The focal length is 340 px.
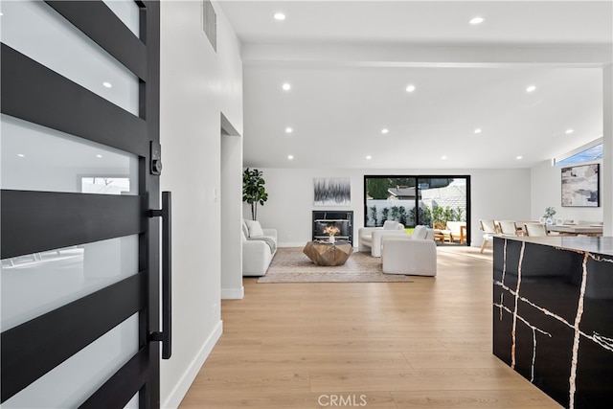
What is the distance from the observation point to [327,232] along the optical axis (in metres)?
9.10

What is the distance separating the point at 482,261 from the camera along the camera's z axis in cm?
673

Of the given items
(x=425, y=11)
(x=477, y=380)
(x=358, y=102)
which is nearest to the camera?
(x=477, y=380)

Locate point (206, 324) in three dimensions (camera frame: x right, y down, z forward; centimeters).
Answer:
(-73, 87, 248)

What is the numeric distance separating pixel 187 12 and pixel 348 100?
4072mm

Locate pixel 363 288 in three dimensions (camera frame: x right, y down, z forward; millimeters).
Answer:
(757, 1120, 4543)

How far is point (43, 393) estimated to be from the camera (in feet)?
2.32

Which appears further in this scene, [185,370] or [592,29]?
[592,29]

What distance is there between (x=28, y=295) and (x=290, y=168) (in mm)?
8672

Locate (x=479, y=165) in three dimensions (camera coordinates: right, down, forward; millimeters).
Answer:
(4575, -1039, 9047)

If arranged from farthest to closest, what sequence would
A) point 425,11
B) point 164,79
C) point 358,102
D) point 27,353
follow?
point 358,102, point 425,11, point 164,79, point 27,353

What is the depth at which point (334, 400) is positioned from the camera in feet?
6.49

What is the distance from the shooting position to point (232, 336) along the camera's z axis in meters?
2.88

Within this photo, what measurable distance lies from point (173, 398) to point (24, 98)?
1.76 metres

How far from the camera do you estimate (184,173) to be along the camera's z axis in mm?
2008

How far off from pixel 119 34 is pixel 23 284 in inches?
26.0

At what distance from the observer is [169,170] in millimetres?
1767

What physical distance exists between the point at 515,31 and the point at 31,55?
4.28 m

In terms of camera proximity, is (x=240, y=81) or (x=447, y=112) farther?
(x=447, y=112)

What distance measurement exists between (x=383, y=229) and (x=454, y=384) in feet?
19.1

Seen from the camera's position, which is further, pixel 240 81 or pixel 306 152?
pixel 306 152

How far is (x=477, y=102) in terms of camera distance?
234 inches

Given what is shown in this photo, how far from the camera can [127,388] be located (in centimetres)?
96
